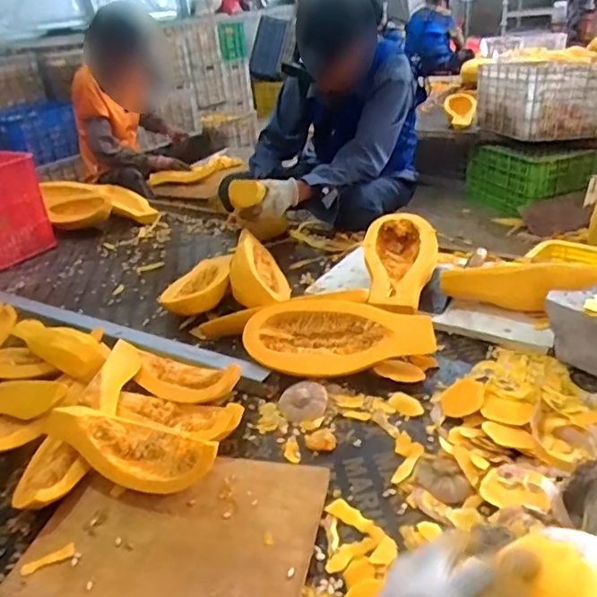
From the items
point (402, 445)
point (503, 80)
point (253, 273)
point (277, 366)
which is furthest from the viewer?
point (503, 80)

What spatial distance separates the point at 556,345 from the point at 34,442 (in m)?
0.904

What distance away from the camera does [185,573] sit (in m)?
0.682

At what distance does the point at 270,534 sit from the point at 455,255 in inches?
34.67

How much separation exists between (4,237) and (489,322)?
136.8cm

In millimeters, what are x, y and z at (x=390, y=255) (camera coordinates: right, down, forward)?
(203, -96, 1228)

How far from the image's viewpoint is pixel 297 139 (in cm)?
185.0

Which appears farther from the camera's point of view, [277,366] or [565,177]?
[565,177]

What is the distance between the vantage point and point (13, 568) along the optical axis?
0.720 meters

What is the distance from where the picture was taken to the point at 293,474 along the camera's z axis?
796 millimetres

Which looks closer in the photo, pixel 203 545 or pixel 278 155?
pixel 203 545

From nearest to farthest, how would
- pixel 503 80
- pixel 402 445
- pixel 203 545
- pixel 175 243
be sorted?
1. pixel 203 545
2. pixel 402 445
3. pixel 175 243
4. pixel 503 80

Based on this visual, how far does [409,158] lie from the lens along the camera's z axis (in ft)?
5.568

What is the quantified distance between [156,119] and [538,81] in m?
1.732

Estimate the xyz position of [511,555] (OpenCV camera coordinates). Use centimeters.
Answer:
(15.2, 18.3, 39.7)

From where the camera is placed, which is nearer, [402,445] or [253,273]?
[402,445]

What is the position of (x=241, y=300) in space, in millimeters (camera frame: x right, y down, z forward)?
(-128, 5, 1256)

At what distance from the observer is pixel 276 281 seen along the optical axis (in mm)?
1319

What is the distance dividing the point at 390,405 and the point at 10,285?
3.812ft

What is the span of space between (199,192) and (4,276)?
2.821 feet

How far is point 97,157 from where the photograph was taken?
2.267m

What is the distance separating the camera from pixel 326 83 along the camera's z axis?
1699mm

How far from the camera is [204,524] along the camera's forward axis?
0.748 m
